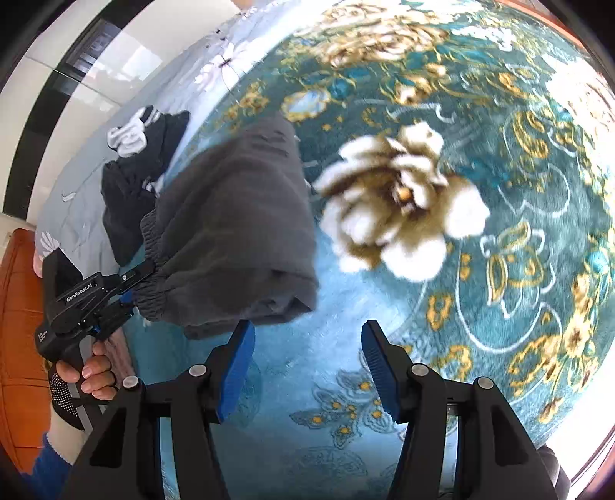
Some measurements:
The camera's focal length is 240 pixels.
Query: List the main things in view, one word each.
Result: Blanket, clothing, gripper, hand
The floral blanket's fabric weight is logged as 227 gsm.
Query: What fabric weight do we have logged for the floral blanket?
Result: The floral blanket is logged at 227 gsm.
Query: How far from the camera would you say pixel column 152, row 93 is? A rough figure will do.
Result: Pixel column 152, row 93 appears at a camera distance of 579 mm.
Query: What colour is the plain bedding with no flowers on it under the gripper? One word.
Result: Floral
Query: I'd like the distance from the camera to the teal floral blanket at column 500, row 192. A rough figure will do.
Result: The range from the camera to the teal floral blanket at column 500, row 192 is 147 mm.
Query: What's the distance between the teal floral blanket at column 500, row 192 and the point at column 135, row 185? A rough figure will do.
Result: distance from the teal floral blanket at column 500, row 192 to the point at column 135, row 185 is roughly 571 mm
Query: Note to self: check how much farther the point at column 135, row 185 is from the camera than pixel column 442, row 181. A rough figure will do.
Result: Subtracting the depth of pixel column 442, row 181 from that of the point at column 135, row 185 gives 191 mm.
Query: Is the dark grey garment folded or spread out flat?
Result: It's loosely folded into a bundle.
